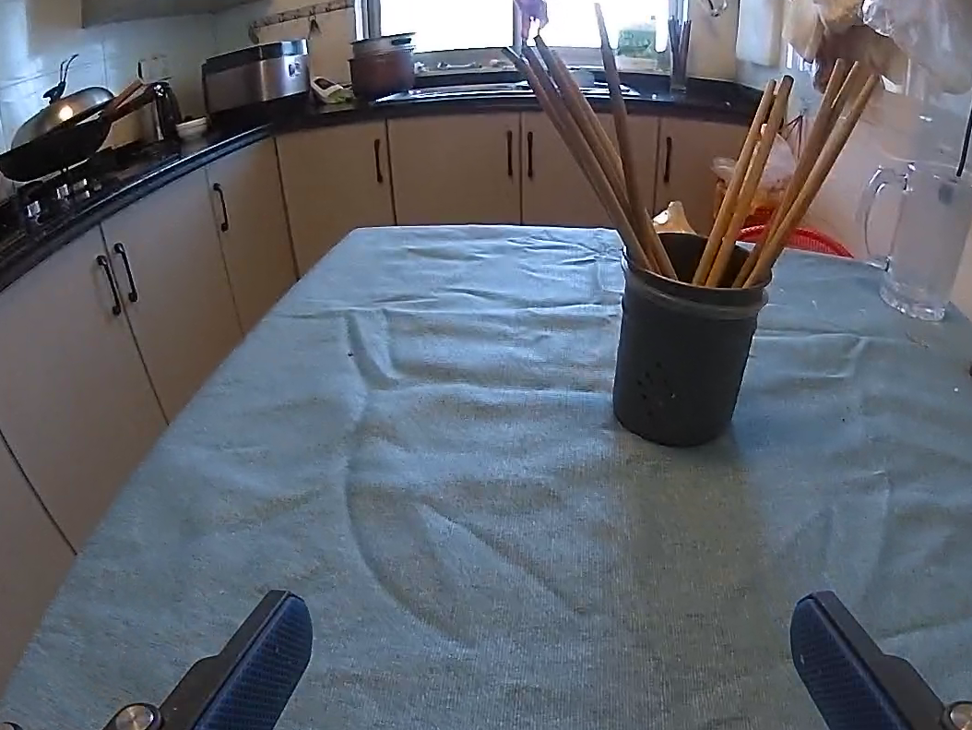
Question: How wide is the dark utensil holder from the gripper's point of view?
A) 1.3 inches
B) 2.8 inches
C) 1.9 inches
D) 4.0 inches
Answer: B

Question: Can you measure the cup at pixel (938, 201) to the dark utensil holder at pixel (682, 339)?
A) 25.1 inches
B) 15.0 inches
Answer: B

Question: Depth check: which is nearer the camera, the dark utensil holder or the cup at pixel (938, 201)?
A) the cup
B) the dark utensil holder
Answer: B

